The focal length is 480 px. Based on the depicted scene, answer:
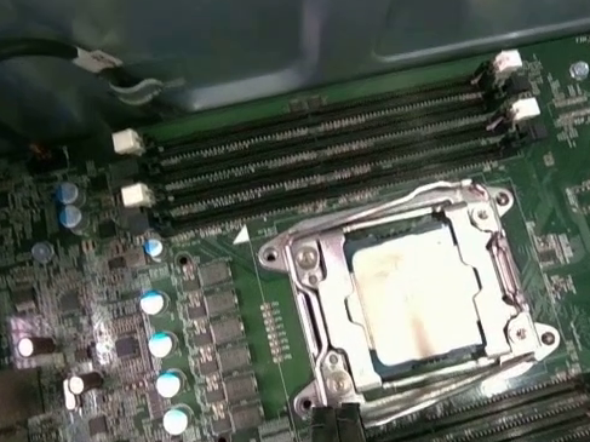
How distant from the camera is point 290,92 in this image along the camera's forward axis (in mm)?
197

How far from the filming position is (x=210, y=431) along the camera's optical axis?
16.7 cm

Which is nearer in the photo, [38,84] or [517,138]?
[38,84]

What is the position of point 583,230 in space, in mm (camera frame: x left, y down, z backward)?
(-115, 4, -188)

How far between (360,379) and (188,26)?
129 millimetres

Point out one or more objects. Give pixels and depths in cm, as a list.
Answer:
- motherboard socket [320, 319]: 17.2 cm
- green motherboard [285, 355]: 17.3 cm
- cpu [417, 293]: 17.2 cm

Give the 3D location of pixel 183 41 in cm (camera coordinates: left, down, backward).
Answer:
(3.6, -5.7, -15.6)

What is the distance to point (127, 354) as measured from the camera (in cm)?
17.1

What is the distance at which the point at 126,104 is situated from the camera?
0.18 metres

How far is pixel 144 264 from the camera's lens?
17.9 centimetres

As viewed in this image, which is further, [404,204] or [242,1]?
[404,204]

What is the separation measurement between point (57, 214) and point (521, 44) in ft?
0.66

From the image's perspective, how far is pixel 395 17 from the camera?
16.9 centimetres

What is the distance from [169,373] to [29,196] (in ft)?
0.28

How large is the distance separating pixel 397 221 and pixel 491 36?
87mm

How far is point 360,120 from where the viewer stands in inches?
7.62

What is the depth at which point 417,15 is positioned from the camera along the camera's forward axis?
170 mm

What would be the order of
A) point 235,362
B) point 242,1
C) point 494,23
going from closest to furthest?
point 242,1
point 235,362
point 494,23
